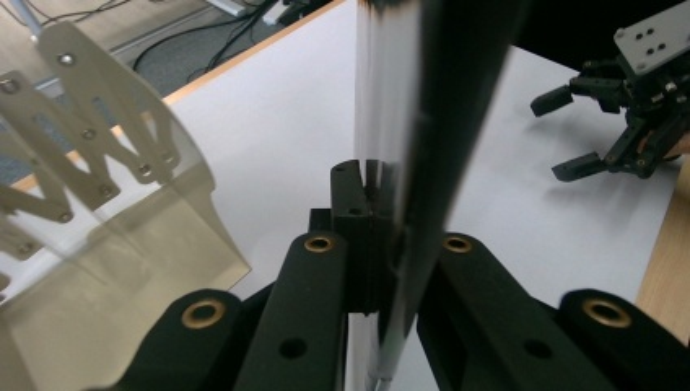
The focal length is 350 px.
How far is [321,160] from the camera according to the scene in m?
0.381

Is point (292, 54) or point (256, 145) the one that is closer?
point (256, 145)

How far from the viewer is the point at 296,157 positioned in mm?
384

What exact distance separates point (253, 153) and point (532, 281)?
0.300 m

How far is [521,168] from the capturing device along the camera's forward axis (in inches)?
14.96

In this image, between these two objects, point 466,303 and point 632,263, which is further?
point 632,263

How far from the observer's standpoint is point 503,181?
0.369 metres

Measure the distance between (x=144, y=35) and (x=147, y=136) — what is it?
1798 millimetres

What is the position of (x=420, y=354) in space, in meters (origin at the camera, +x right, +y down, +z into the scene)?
(0.058, 0.122, 0.272)

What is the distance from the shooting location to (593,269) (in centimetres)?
31.4

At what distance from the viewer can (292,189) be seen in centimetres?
35.8

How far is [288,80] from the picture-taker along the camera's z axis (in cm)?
45.7

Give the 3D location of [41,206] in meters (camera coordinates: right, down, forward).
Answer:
(-0.232, 0.008, 0.268)

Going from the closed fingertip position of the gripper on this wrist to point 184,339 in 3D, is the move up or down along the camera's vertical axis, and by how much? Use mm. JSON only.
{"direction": "down", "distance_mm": 21}

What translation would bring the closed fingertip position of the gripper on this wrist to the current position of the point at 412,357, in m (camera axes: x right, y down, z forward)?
(0.042, 0.122, 0.159)

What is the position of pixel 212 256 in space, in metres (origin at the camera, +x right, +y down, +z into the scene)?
(-0.118, 0.054, 0.312)

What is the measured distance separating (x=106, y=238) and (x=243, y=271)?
0.432ft

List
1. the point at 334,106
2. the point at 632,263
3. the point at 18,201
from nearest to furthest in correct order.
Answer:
the point at 18,201 → the point at 632,263 → the point at 334,106

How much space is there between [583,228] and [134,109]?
0.392 meters

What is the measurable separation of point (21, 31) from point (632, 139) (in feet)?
7.540

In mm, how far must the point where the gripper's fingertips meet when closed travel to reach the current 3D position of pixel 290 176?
266

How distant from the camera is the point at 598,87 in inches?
13.81

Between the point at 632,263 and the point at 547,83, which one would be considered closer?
the point at 632,263

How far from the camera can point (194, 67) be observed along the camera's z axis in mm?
1551

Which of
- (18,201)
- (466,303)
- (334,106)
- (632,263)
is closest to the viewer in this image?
(466,303)

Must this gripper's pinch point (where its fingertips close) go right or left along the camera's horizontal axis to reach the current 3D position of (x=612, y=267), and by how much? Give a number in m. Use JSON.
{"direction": "right", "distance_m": 0.231}

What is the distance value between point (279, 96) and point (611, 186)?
384 mm
